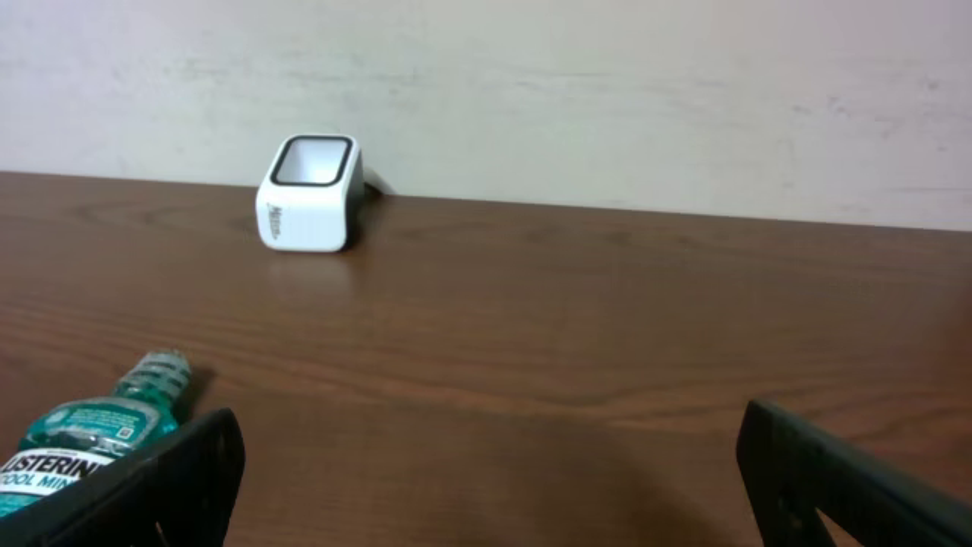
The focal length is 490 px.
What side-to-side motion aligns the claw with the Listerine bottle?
left: 19.3 cm
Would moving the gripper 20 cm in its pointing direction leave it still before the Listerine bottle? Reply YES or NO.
NO
